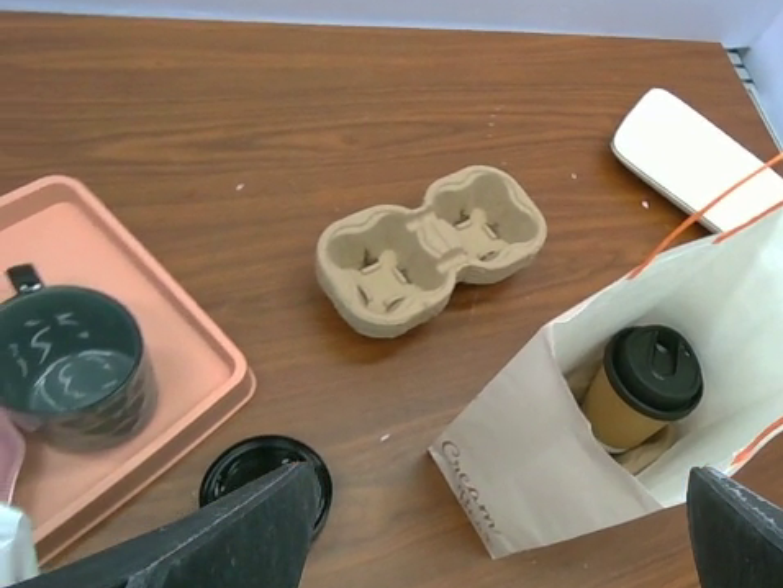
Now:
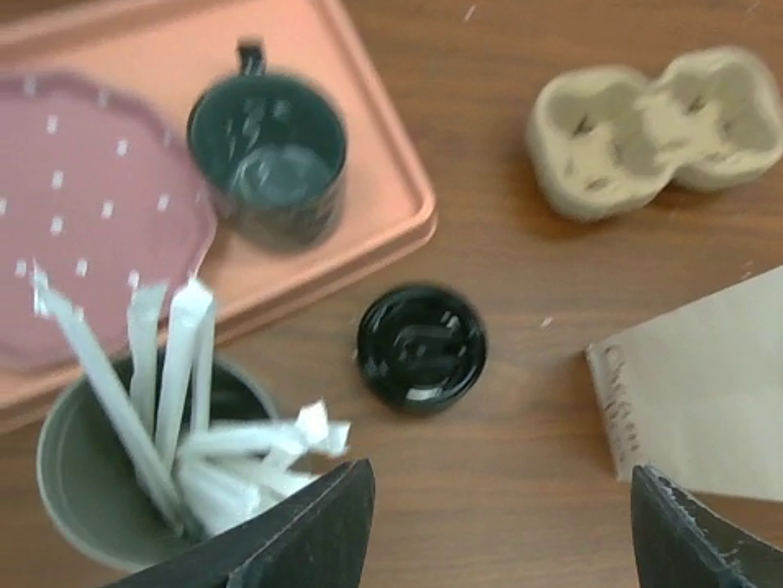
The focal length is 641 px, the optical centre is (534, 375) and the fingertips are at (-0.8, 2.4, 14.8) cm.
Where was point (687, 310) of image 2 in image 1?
[484, 393]
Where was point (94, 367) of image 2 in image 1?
out of view
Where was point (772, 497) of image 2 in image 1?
[598, 528]
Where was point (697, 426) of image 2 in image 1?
[528, 489]
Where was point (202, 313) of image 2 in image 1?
[15, 532]
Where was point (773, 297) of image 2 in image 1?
[537, 364]
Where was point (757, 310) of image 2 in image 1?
[531, 378]
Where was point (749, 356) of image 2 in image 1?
[540, 417]
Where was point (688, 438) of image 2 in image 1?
[527, 501]
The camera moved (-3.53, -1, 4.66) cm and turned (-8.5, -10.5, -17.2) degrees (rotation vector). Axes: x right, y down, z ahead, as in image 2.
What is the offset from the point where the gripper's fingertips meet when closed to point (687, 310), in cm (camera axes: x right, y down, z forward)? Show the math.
Same point in image 1: (484, 393)
Lens distortion: small
With the camera's turn undone = (484, 393) rotated by (8.5, 10.5, 17.2) degrees = (612, 301)
Parallax in x = 612 − 687 = -75 px
Pixels from centre = 612 − 534 = 78 px
Depth = (focal length × move right − pixels from centre × move ahead) / parallax = (641 × (-3.53) − 78 × 4.66) / (-75) = (-2262.73 − 363.48) / (-75) = -2626.21 / (-75) = 35.0 cm
Right of the camera = (x − centre x) × depth / focal length = (687 − 534) × 35.0 / 641 = 8.4 cm
Down from the camera = (y − centre y) × depth / focal length = (310 − 375) × 35.0 / 641 = -3.5 cm
Offset = (right, down, depth) − fingertips = (8.4, -3.5, 35.0) − (-0.8, 2.4, 14.8) = (9.2, -5.9, 20.2) cm
Between the fingers? no
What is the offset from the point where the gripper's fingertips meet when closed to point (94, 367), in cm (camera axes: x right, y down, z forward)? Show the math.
Same point in image 1: out of view, so can't triangulate
Depth by eye ≈ 26.4 cm
Right of the camera ≈ -18.4 cm
Down from the camera ≈ -0.3 cm
Offset = (right, down, depth) − fingertips = (-18.4, -0.3, 26.4) − (-0.8, 2.4, 14.8) = (-17.6, -2.7, 11.6) cm
Between the fingers? no
